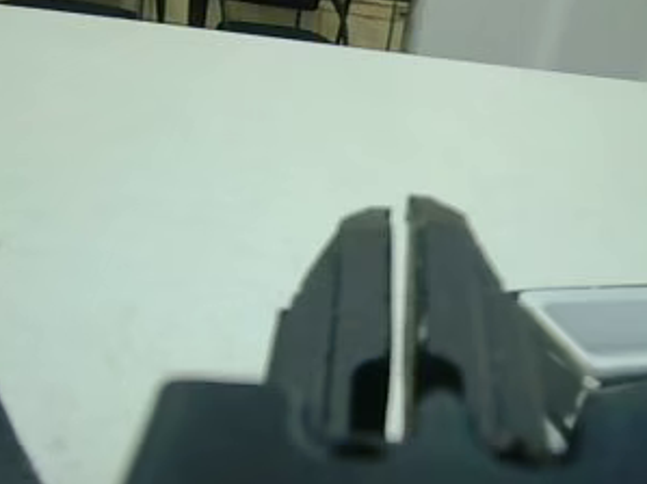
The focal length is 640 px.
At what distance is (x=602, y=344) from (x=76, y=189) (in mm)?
223

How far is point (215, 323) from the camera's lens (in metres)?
0.209

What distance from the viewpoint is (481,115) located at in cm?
49.3

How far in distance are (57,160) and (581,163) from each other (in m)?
0.314

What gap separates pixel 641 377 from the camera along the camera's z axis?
0.561 feet

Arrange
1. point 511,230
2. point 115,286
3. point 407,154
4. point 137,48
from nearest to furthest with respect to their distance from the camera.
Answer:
point 115,286 < point 511,230 < point 407,154 < point 137,48

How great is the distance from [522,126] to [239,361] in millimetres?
360

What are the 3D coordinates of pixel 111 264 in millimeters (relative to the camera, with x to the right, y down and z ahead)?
(-74, 8, 235)

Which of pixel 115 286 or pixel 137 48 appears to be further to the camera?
pixel 137 48

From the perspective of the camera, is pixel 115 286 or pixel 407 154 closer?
pixel 115 286

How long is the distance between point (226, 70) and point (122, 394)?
38.7 cm

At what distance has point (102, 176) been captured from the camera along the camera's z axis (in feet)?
1.005

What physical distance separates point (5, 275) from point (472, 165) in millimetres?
260

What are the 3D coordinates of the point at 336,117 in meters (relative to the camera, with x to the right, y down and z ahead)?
(0.009, -0.085, 0.443)

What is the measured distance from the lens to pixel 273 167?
34.1cm

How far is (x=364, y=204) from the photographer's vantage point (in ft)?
1.022

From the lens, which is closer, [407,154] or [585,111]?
[407,154]

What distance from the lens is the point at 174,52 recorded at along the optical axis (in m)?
0.556

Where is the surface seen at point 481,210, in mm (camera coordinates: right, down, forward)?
(80, -16, 320)

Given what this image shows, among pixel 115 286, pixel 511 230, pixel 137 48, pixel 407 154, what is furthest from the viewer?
pixel 137 48

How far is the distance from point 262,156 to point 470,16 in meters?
2.231

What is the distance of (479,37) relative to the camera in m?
2.390

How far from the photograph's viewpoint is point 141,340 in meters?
0.197
